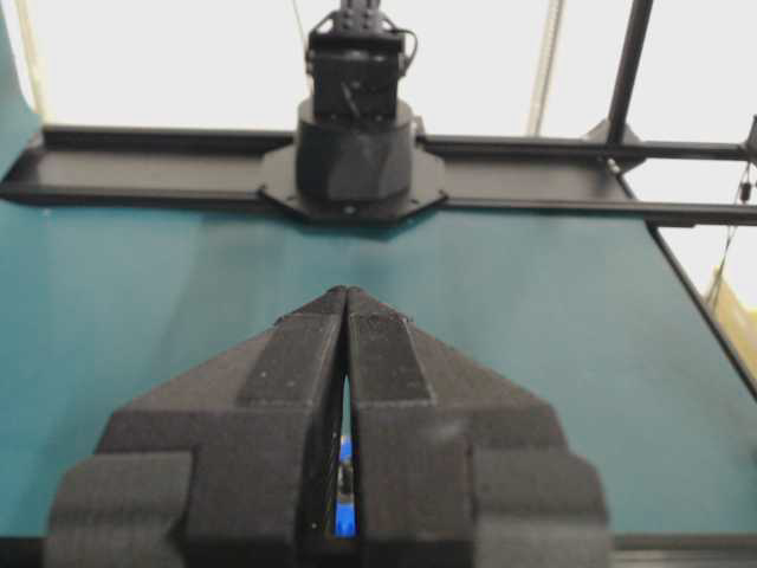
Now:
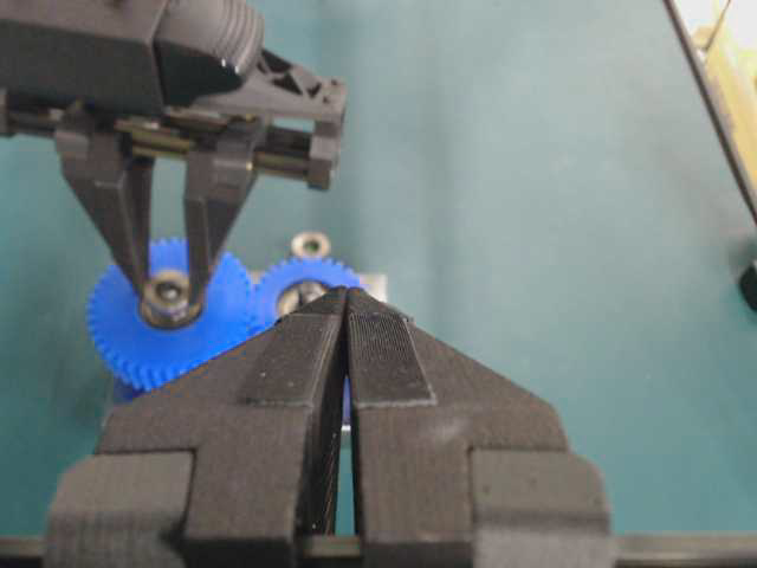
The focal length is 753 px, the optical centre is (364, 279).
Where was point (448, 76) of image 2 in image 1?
[476, 307]
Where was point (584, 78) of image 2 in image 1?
[599, 307]
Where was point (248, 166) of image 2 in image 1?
hidden
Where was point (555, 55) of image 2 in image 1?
[571, 289]
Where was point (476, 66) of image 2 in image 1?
[500, 299]
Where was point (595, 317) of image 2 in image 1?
[633, 510]
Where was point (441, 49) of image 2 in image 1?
[468, 286]
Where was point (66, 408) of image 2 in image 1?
out of view
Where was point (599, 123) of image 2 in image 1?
[617, 343]
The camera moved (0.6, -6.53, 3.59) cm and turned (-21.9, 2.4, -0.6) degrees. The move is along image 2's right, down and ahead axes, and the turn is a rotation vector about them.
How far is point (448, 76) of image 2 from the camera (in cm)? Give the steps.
In image 1: (476, 307)
Lens distortion: small
Corrected for the turn = (476, 307) rotated by (21.9, -2.4, 0.6) degrees = (451, 10)
Parallax in y = 10 − 76 = -66 px
Pixels from centre = 10 − 279 = -269 px
Depth = (focal length × move down − pixels from centre × move ahead) / parallax = (753 × (-6.53) − (-269) × 3.59) / (-66) = (-4917.09 − (-965.71)) / (-66) = -3951.38 / (-66) = 59.9 cm
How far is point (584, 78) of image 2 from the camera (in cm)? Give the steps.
In image 1: (599, 307)
Lens distortion: small
Corrected for the turn = (599, 307) rotated by (21.9, -2.4, 0.6) degrees = (579, 12)
Parallax in y = 12 − 78 = -66 px
Pixels from centre = 12 − 279 = -267 px
Depth = (focal length × move down − pixels from centre × move ahead) / parallax = (753 × (-6.53) − (-267) × 3.59) / (-66) = (-4917.09 − (-958.53)) / (-66) = -3958.56 / (-66) = 60.0 cm
